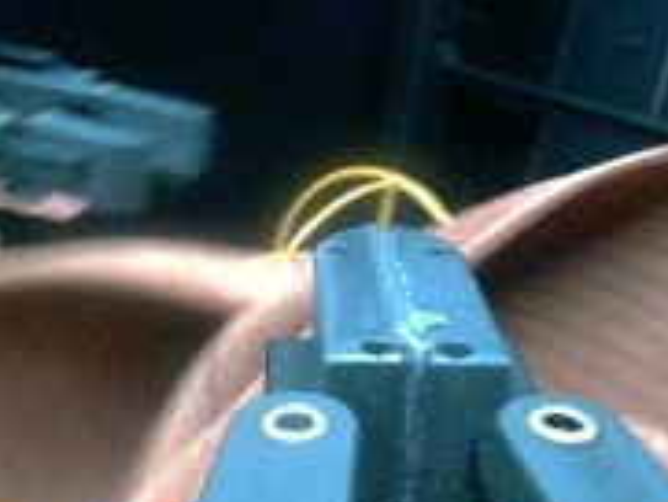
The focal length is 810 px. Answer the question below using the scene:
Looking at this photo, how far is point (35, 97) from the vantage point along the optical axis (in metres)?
0.294

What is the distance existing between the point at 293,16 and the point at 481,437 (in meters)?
1.479

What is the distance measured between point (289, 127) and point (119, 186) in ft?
4.427

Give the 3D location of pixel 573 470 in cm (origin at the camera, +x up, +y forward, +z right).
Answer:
(-1.8, 6.8, 2.0)

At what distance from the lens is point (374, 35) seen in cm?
161.8

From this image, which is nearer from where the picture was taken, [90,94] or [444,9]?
[90,94]

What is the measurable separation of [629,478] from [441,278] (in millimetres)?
42

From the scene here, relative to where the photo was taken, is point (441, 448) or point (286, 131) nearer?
point (441, 448)

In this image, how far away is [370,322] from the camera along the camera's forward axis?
0.293ft

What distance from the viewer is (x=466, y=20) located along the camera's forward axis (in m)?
1.648

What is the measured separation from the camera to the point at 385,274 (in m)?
0.107

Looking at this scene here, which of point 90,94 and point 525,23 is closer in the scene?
point 90,94

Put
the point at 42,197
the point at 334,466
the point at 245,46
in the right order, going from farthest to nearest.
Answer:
1. the point at 245,46
2. the point at 42,197
3. the point at 334,466

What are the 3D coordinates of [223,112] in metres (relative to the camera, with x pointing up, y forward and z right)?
(0.255, 1.475, -0.204)

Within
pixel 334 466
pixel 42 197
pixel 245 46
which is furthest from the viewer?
pixel 245 46

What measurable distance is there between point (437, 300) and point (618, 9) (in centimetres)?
173.8

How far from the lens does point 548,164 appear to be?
5.200 ft

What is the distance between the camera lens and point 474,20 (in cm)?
163.7

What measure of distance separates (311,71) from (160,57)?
323 millimetres

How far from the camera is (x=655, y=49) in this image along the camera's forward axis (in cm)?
159.8

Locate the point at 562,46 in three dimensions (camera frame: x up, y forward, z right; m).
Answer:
(0.388, 1.541, 0.432)

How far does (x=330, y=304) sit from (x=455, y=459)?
0.023 meters

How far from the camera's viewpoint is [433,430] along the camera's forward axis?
8.2cm
